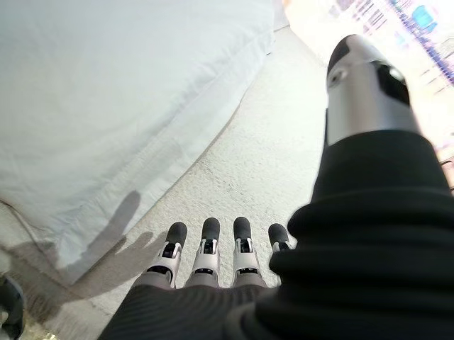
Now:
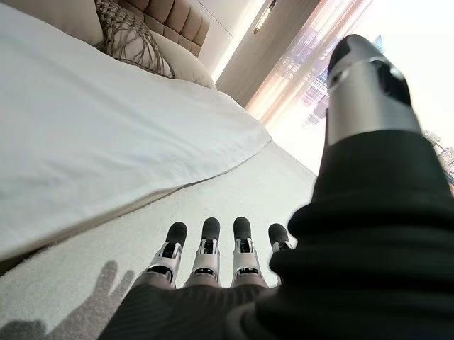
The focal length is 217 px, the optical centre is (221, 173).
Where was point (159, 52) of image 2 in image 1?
out of view
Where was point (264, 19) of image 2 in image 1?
out of view
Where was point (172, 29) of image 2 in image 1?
out of view
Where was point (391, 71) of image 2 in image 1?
on the gripper
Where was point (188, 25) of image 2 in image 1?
out of view
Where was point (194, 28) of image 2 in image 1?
out of view
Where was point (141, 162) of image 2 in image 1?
out of view
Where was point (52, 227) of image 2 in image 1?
out of view
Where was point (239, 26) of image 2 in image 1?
out of view
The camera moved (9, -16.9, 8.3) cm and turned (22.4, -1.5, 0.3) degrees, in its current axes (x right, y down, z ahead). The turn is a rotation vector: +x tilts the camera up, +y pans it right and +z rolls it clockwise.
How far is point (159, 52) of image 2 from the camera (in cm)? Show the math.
In image 1: out of view, so can't triangulate
Estimated depth ≈ 107.4 cm
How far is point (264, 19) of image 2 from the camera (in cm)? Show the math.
In image 1: out of view, so can't triangulate
Estimated depth ≈ 210.9 cm
